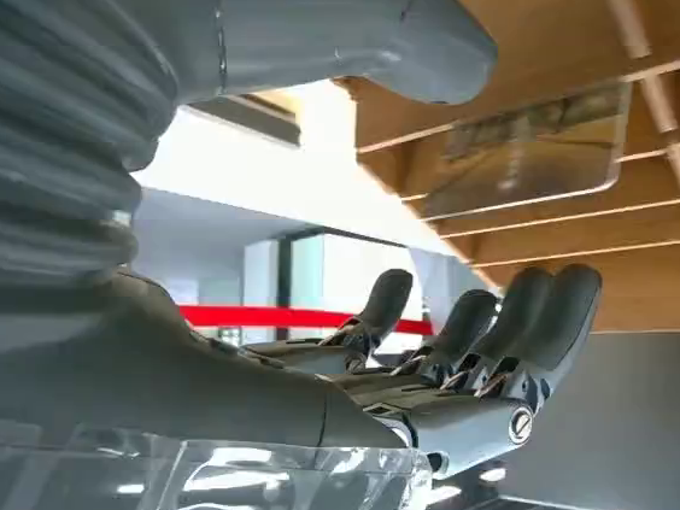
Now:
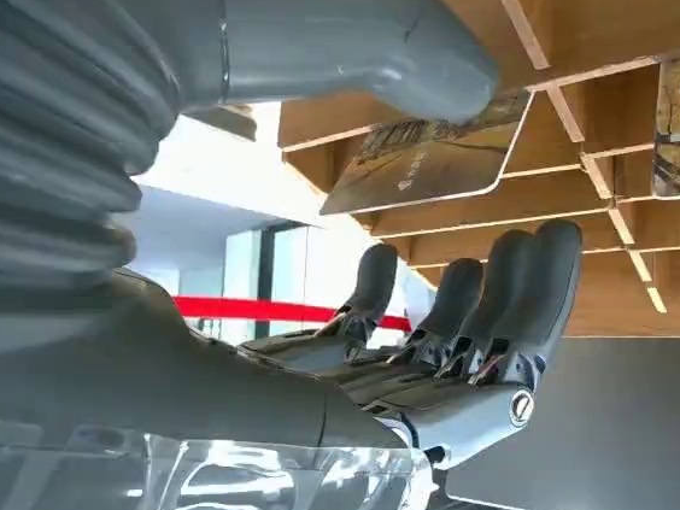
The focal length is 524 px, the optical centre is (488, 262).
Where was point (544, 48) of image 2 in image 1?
[646, 36]
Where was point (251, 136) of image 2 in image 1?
[296, 142]
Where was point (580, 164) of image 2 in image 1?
[661, 154]
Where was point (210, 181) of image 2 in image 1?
[251, 189]
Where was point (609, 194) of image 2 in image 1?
out of view
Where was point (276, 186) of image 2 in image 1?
[315, 192]
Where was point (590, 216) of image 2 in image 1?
[670, 207]
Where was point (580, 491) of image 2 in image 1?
[641, 488]
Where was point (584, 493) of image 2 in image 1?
[645, 490]
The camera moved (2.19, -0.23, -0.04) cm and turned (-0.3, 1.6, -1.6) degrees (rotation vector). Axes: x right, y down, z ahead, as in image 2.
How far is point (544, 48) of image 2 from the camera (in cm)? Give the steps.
Match in image 1: (646, 36)
Lens distortion: small
With the camera's turn undone = (646, 36) rotated by (0.3, -1.6, 1.6) degrees = (637, 39)
Shift in x = 637 − 544 = 93 px
Pixels from centre = 637 − 488 = 149 px
Depth = (focal length × move right − pixels from centre × move ahead) ÷ shift = (524 × 2.19 − 149 × (-0.04)) ÷ 93 = (1147.56 − (-5.96)) ÷ 93 = 1153.52 ÷ 93 = 12.4 cm
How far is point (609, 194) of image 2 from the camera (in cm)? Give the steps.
Match in image 1: out of view, so can't triangulate
Depth ≈ 16.1 cm
